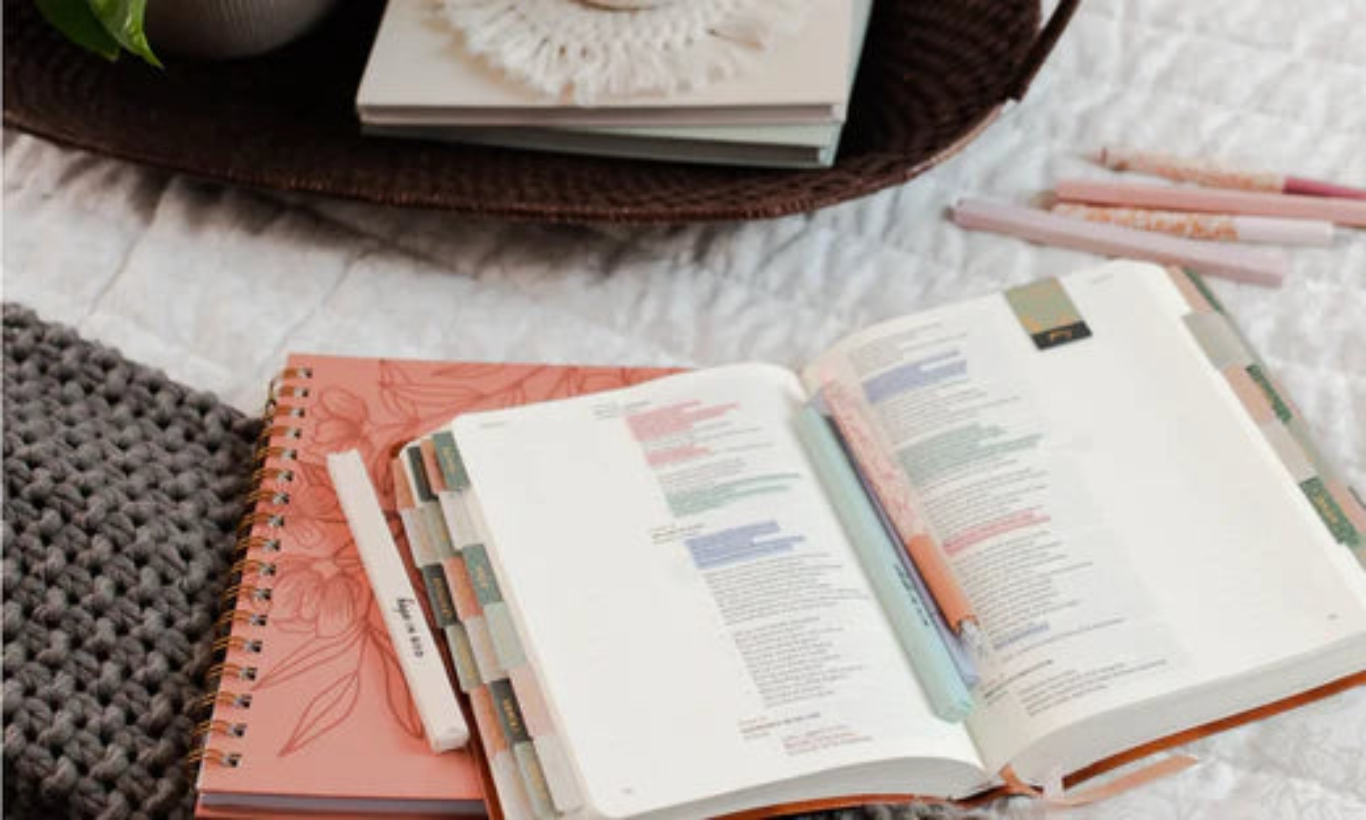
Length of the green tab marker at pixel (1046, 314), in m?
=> 0.038
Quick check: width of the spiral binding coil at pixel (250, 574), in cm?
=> 1.5
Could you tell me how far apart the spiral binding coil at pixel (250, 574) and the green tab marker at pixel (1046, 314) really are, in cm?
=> 35.5
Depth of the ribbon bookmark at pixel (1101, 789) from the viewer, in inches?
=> 39.2
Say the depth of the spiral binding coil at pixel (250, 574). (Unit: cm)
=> 102.6
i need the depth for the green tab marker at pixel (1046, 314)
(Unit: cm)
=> 111.5
